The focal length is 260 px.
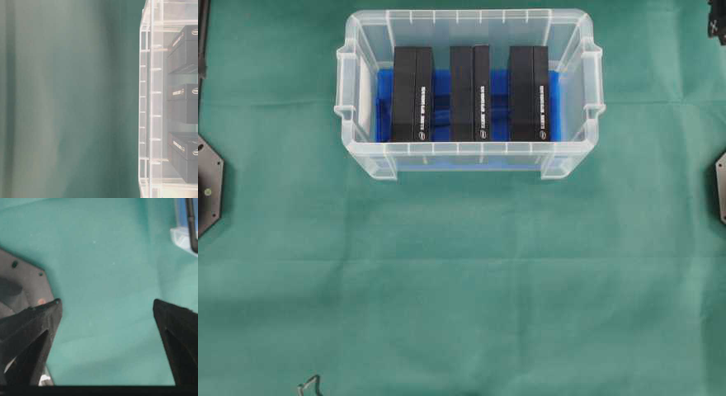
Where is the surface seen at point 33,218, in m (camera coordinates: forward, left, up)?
(0.380, 0.094, 0.114)

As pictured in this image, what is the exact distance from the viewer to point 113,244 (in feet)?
1.35

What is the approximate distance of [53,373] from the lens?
48.7 cm

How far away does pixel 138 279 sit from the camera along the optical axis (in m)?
0.44

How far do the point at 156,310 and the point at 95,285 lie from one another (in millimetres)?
281

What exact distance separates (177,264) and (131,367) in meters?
0.22

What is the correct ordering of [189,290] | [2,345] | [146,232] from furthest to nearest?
[189,290]
[146,232]
[2,345]

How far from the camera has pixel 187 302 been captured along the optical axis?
1.565 feet

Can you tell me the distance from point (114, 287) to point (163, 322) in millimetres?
297

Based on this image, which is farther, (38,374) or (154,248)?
(154,248)

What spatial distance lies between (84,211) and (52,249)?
74mm

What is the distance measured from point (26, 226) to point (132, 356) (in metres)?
0.30

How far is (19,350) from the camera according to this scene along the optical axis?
0.11 meters

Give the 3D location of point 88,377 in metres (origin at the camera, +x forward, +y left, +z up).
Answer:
(0.503, 0.020, -0.153)

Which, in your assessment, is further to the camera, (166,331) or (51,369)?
(51,369)

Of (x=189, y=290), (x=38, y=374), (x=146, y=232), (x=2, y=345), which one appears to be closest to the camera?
(x=2, y=345)

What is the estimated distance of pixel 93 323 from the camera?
461 mm

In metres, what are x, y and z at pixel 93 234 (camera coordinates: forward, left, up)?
(0.401, 0.008, 0.096)

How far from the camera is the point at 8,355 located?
0.329ft

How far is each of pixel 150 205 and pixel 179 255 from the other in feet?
0.33

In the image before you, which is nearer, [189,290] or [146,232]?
[146,232]

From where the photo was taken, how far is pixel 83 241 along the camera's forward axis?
1.321 feet

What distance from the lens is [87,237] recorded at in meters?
0.40
